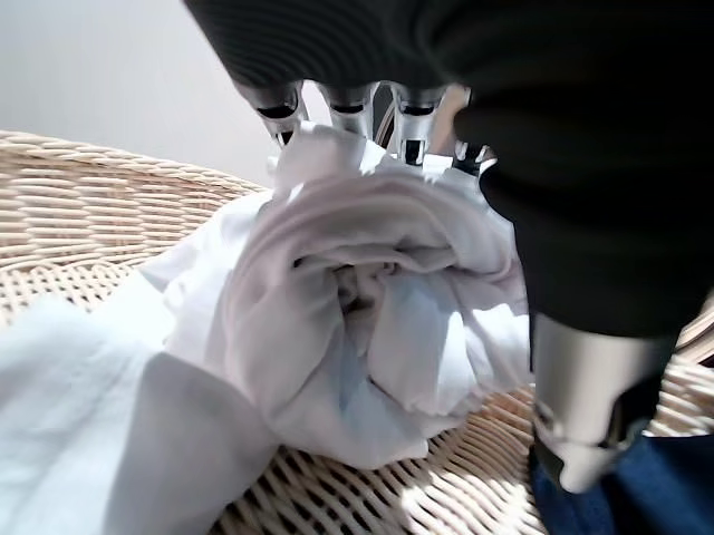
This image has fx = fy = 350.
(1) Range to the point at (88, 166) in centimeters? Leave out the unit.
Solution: 23.4
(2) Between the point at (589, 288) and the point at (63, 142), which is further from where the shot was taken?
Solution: point at (63, 142)
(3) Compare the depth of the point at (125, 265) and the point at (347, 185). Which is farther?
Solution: point at (125, 265)
